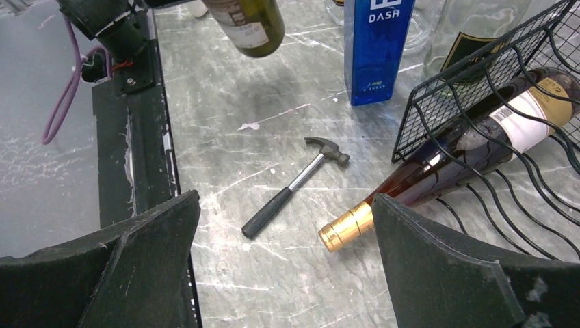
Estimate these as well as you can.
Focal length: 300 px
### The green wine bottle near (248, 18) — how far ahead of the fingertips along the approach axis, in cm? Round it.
About 24 cm.

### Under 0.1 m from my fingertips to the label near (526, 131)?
no

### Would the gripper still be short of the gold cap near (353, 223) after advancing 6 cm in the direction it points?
yes

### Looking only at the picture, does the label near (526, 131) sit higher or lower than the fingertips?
The label near (526, 131) is higher in the picture.

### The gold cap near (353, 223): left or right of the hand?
Pretty sure it's right.

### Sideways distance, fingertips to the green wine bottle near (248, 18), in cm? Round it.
Best guess: 5 cm left.

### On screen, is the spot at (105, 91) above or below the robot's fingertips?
In the image, the spot at (105, 91) is above the robot's fingertips.

